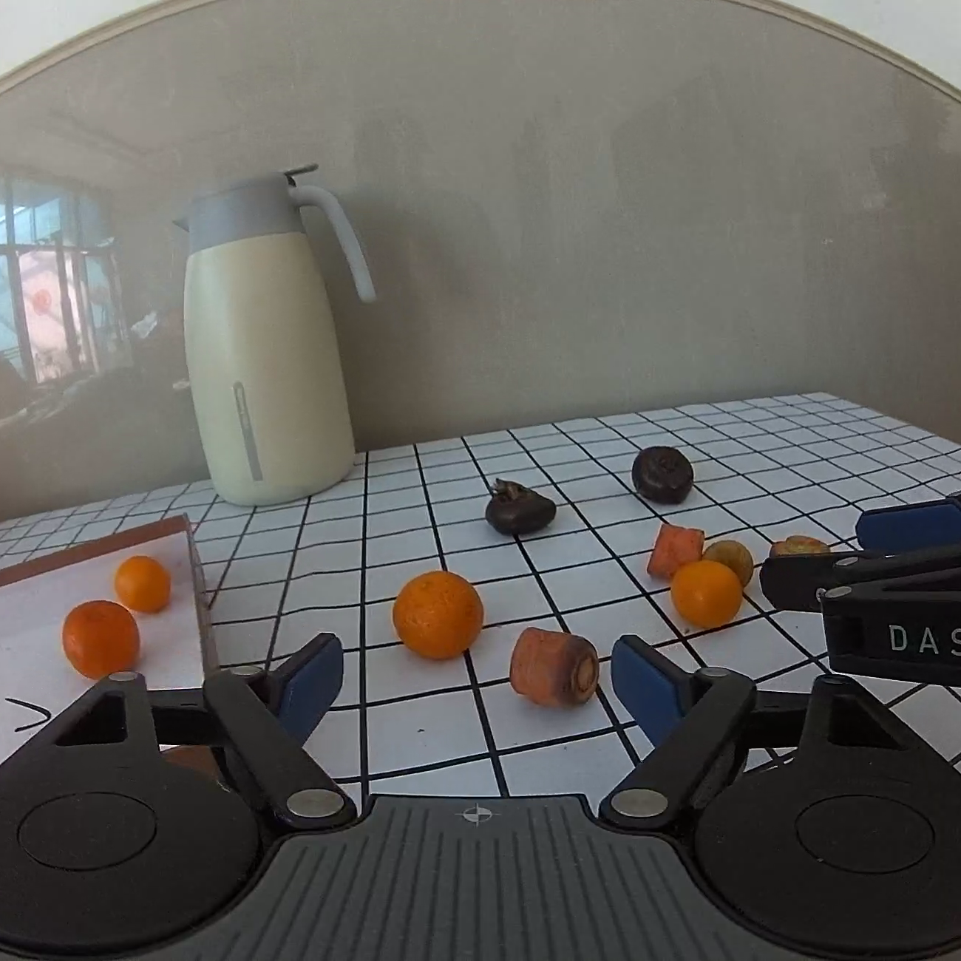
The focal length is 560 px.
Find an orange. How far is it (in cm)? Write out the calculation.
Location: (439, 608)
Edges: (418, 654), (458, 575)
Size in the image = √((458 − 418)² + (654 − 575)²) = 89 px
Actual size ≈ 3.9 cm
Depth = focal length × actual size / size in the image = 560 × 3.9 / 89 = 24.5 cm
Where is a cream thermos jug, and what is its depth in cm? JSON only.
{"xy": [258, 328], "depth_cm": 38.6}
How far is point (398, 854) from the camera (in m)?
0.052
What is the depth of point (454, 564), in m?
0.323
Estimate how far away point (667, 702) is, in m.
0.105
